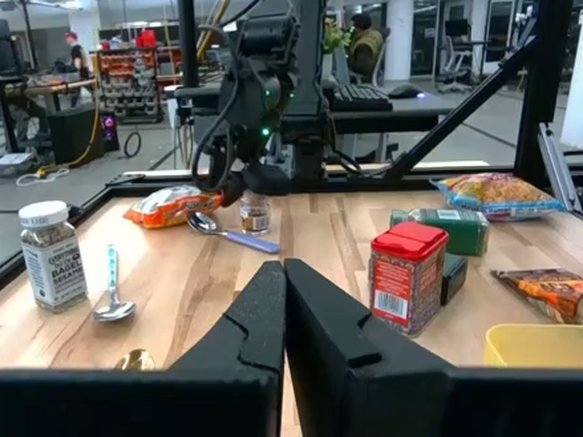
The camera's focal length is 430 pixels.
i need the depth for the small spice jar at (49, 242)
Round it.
0.43 m or so.
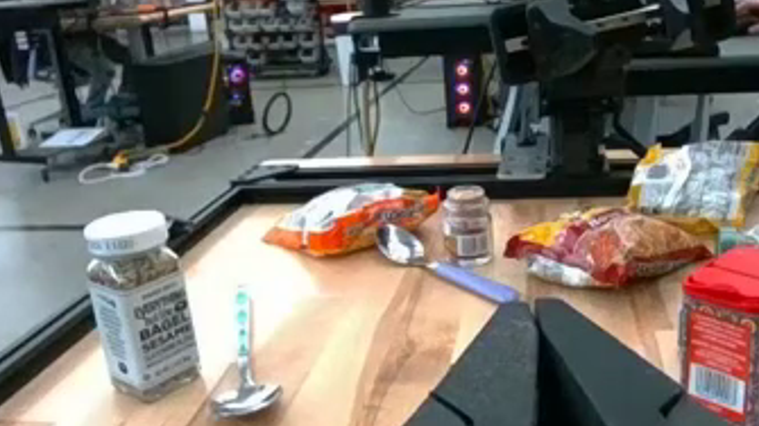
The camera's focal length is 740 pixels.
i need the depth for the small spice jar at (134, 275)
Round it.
0.43 m or so.
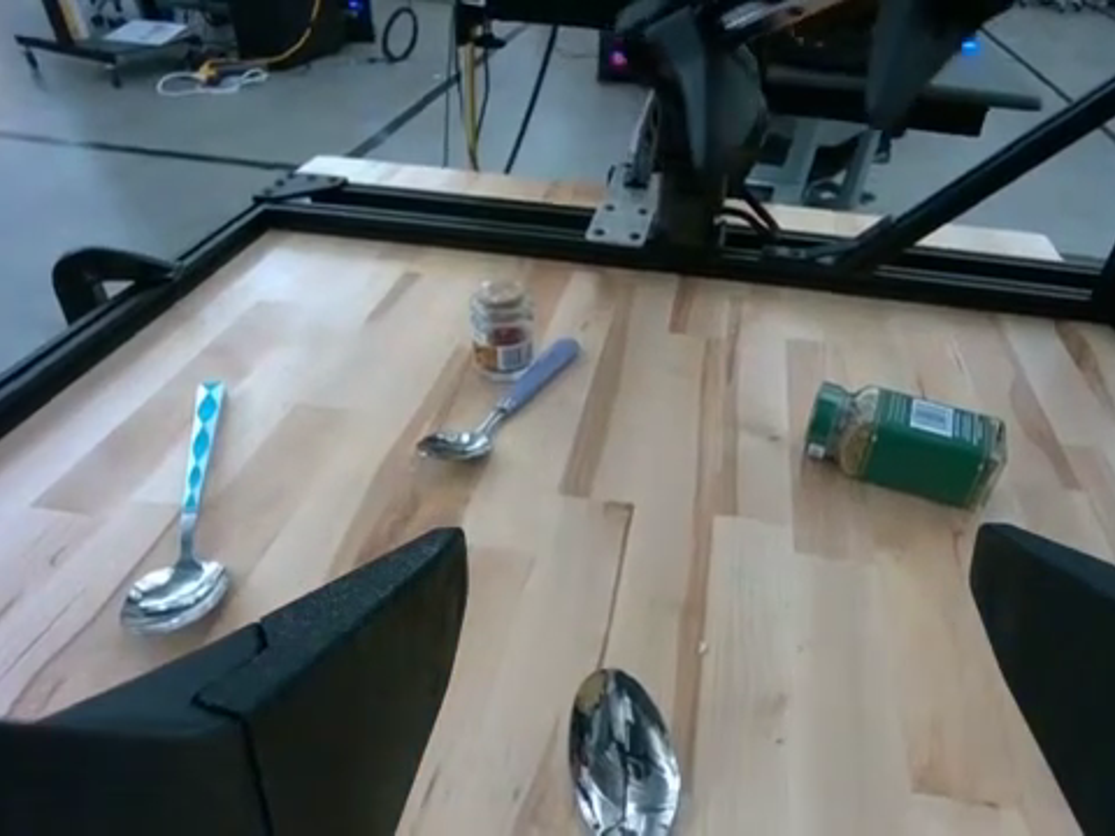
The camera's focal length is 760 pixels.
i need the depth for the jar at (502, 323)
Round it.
0.48 m or so.
